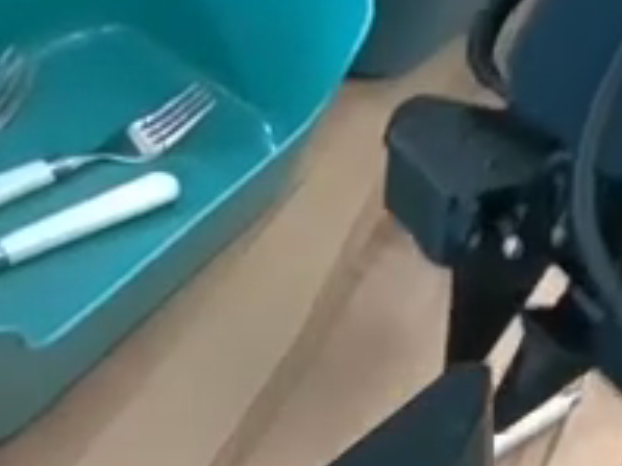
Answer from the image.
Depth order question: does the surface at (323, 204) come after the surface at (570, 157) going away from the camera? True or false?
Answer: True
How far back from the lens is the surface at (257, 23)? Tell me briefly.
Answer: About 54 centimeters.
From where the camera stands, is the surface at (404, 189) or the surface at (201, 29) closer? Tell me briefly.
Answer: The surface at (404, 189) is closer to the camera.
